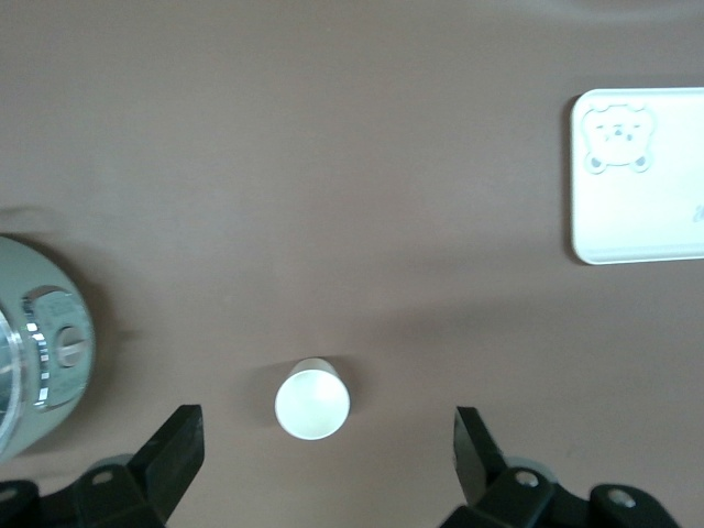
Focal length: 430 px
From the look of it, the spot at <168, 331> is 51 centimeters from the camera.
The camera's distance to the spot at <578, 386> comes out to 57 centimeters.
Going straight from the spot at <512, 377> to the spot at <168, 331> covers 44 centimeters.
The camera is separated from the spot at <172, 352> by 52 centimeters.
In camera coordinates, the spot at <394, 349> has a depth of 54 centimeters.
Seen from the camera, the spot at <429, 386> lies at a depth of 55 centimeters.
